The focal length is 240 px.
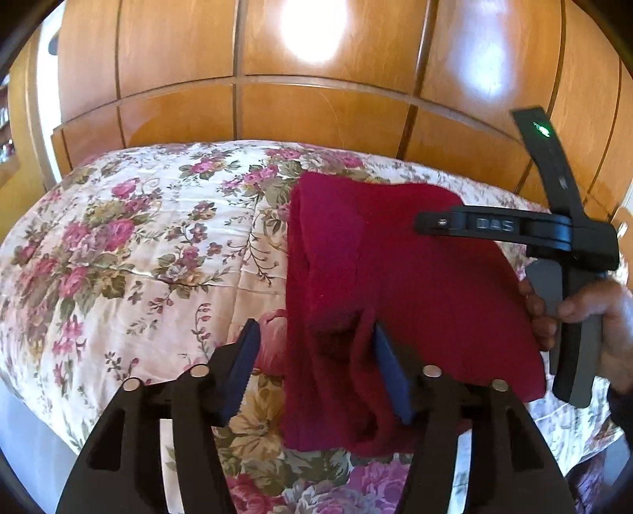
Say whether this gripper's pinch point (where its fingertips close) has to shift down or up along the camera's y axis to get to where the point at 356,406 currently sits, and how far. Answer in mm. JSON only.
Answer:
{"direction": "down", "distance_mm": 37}

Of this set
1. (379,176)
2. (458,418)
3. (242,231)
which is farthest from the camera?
(379,176)

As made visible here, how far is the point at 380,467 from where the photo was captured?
0.11 meters

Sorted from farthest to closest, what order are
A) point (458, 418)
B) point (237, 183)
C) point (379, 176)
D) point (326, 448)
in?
1. point (379, 176)
2. point (237, 183)
3. point (326, 448)
4. point (458, 418)

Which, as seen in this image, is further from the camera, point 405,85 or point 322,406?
point 405,85

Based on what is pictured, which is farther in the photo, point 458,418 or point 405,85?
point 405,85

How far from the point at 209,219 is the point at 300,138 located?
0.35 m

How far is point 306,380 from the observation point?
136mm

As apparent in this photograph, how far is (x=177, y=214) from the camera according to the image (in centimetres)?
26.4

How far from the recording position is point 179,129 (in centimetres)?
48.2

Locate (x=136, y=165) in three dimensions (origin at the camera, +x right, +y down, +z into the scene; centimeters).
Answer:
(-35.1, -19.4, 35.2)

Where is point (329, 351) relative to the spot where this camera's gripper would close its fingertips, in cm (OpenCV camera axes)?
(0.8, 1.4, 0.0)

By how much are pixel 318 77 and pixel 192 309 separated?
0.49 meters

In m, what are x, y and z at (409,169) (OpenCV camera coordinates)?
(0.173, -0.177, 0.406)

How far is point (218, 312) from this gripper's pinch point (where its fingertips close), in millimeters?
93

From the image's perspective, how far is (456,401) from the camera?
0.06 metres

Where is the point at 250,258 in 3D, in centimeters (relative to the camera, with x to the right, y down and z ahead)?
(-6.4, -0.6, 23.0)

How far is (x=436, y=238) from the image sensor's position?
191 mm

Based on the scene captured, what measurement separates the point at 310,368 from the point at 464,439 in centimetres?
13.0

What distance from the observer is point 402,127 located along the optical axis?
1.518ft

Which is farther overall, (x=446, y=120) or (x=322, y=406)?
(x=446, y=120)

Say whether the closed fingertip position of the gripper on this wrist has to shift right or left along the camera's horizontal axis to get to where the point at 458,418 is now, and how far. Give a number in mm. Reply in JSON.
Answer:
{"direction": "right", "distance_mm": 41}

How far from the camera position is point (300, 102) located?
1.460ft

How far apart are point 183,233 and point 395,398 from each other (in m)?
0.26

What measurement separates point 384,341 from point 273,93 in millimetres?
540

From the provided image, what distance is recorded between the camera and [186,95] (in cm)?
41.9

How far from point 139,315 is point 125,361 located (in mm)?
44
